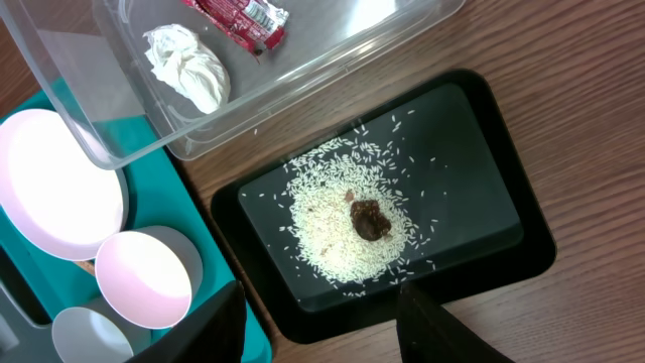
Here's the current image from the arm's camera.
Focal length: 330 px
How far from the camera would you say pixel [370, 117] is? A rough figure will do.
30 centimeters
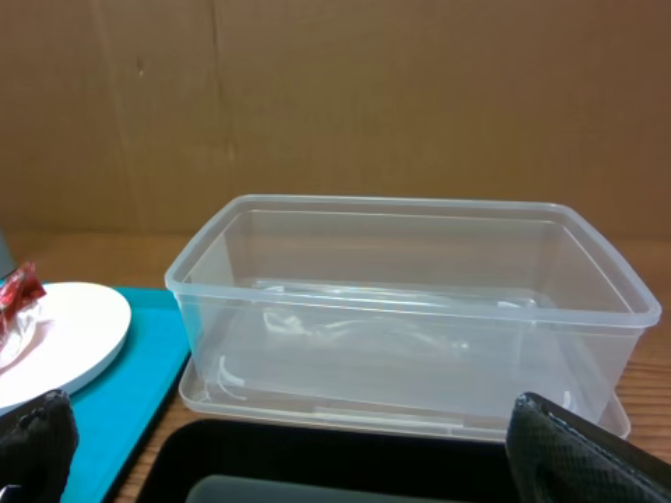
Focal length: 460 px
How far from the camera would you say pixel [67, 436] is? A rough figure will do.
9 centimeters
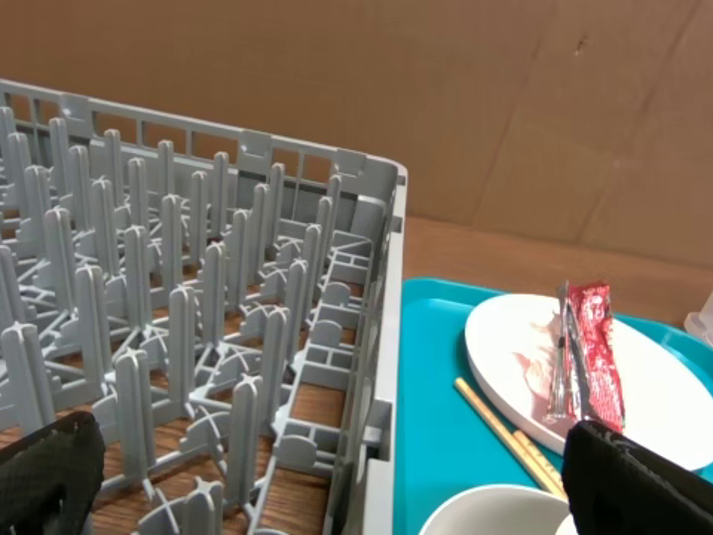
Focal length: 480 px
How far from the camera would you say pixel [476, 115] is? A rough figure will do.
56 centimeters
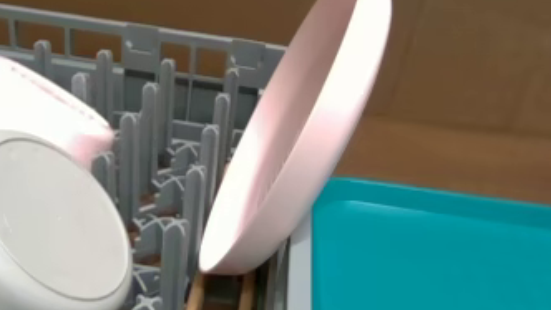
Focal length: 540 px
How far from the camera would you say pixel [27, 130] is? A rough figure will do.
29 centimeters
